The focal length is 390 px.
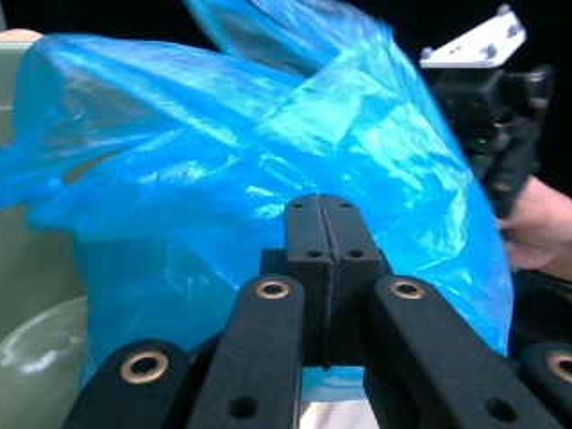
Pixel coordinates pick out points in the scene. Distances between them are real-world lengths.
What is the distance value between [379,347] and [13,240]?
0.251 metres

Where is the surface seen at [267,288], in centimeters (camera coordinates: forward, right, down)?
(7.2, -0.3, 1.4)

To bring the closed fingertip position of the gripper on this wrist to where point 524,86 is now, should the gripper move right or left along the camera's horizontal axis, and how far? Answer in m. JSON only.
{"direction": "right", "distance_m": 0.132}

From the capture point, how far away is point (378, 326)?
0.224ft

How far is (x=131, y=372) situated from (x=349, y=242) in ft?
0.160

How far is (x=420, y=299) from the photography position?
0.068 meters

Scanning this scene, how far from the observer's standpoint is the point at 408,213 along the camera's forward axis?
12.3 centimetres

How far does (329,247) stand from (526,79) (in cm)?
21.4

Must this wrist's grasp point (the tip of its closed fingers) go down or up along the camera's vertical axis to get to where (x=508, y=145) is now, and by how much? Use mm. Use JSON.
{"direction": "up", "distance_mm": 50}

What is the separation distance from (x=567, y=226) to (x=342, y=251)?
277mm

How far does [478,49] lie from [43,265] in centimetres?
32.3

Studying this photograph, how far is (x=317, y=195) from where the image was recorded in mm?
111

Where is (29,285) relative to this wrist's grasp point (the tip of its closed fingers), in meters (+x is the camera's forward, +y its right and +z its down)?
(0.153, -0.188, 0.043)

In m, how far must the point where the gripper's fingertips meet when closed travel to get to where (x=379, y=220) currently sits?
0.022

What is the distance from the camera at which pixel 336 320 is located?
80 millimetres

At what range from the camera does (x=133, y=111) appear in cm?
11.9

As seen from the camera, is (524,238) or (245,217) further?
(524,238)

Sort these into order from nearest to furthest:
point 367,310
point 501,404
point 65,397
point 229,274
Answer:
point 501,404, point 367,310, point 229,274, point 65,397

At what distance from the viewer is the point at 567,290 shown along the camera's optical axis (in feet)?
1.081

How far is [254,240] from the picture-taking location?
0.113 m

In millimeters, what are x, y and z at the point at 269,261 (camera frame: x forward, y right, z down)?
(86, -4, 11)

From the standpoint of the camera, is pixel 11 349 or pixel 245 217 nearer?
pixel 245 217

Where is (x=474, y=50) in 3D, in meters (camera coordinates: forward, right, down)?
(0.245, 0.119, -0.103)

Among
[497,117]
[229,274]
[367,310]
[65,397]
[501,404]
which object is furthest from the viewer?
[65,397]

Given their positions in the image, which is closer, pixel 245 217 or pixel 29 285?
pixel 245 217

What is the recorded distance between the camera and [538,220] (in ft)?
0.893
